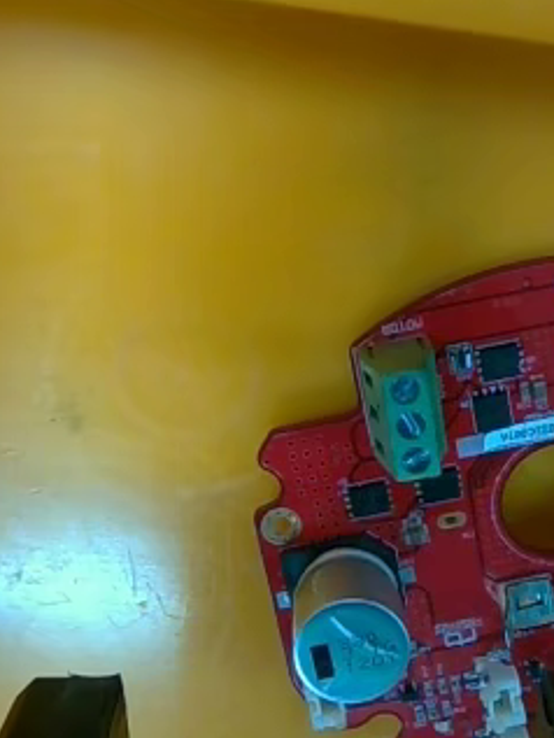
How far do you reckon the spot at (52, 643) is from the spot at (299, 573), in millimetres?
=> 46 mm.
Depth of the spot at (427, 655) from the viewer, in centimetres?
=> 14.8 cm.
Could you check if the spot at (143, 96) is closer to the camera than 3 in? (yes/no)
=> No.
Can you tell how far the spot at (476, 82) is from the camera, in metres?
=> 0.117 m.
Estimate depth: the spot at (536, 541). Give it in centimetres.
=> 14.6 cm.
